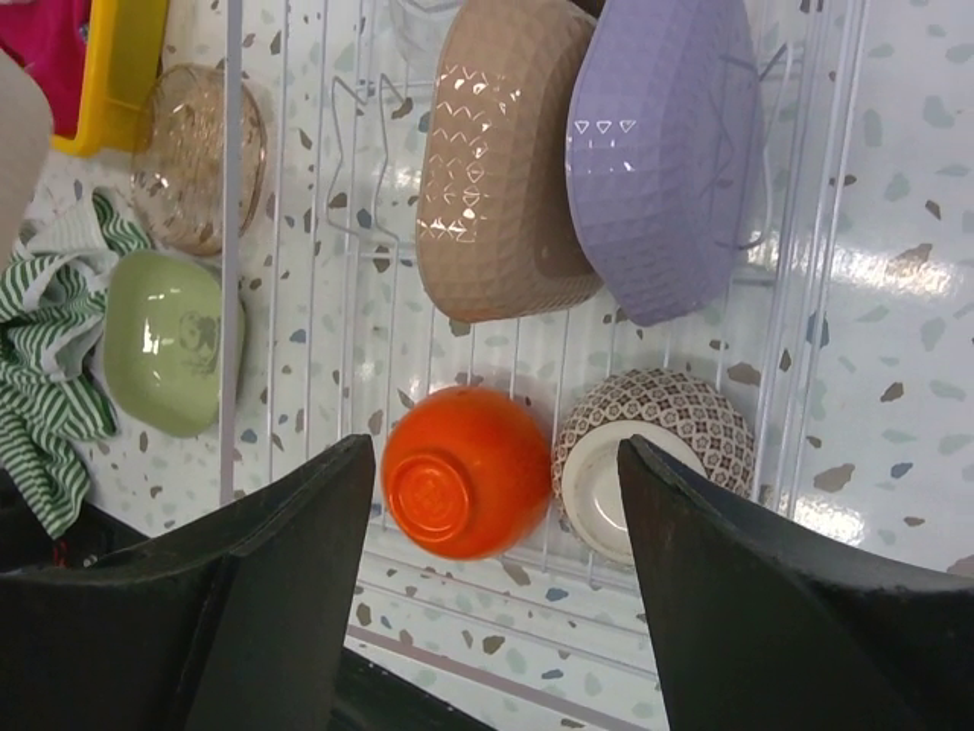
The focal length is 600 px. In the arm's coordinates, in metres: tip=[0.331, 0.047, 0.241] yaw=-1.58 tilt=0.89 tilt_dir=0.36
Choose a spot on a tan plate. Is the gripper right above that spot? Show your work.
Tan plate: pixel (502, 255)
Spot straight below the gripper: (636, 389)
Error right in the picture: about -0.031 m
Error up in the picture: about 0.058 m
Picture right, in the arm's axes = (cos(yaw), sin(yaw)) = (cos(-1.58), sin(-1.58)) = (-0.009, -1.000)
Picture up, in the arm's axes = (-sin(yaw), cos(yaw)) = (1.000, -0.009)
Move = error right * picture right + error up * picture up = -0.031 * (-0.009, -1.000) + 0.058 * (1.000, -0.009) = (0.058, 0.030) m
Goal = tip + move = (0.331, 0.047) + (0.058, 0.030) = (0.389, 0.077) m
Length of the move = sqrt(0.058^2 + 0.030^2) = 0.065 m
Lined up (within 0.02 m)? 0.065 >= 0.02, so no
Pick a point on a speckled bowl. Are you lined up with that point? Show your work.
Speckled bowl: pixel (667, 407)
Spot straight below the gripper: (636, 389)
Error right in the picture: about 0.016 m
Error up in the picture: about -0.009 m
Picture right, in the arm's axes = (cos(yaw), sin(yaw)) = (cos(-1.58), sin(-1.58)) = (-0.009, -1.000)
Picture up, in the arm's axes = (-sin(yaw), cos(yaw)) = (1.000, -0.009)
Move = error right * picture right + error up * picture up = 0.016 * (-0.009, -1.000) + (-0.009) * (1.000, -0.009) = (-0.009, -0.016) m
Goal = tip + move = (0.331, 0.047) + (-0.009, -0.016) = (0.322, 0.031) m
Length of the move = sqrt((-0.009)^2 + (-0.016)^2) = 0.018 m
Lined up (within 0.02 m)? 0.018 < 0.02, so yes
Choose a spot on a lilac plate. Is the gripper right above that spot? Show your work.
Lilac plate: pixel (664, 118)
Spot straight below the gripper: (636, 389)
Error right in the picture: about 0.029 m
Error up in the picture: about 0.099 m
Picture right, in the arm's axes = (cos(yaw), sin(yaw)) = (cos(-1.58), sin(-1.58)) = (-0.009, -1.000)
Picture up, in the arm's axes = (-sin(yaw), cos(yaw)) = (1.000, -0.009)
Move = error right * picture right + error up * picture up = 0.029 * (-0.009, -1.000) + 0.099 * (1.000, -0.009) = (0.099, -0.030) m
Goal = tip + move = (0.331, 0.047) + (0.099, -0.030) = (0.430, 0.017) m
Length of the move = sqrt(0.099^2 + (-0.030)^2) = 0.103 m
Lined up (within 0.02 m)? 0.103 >= 0.02, so no
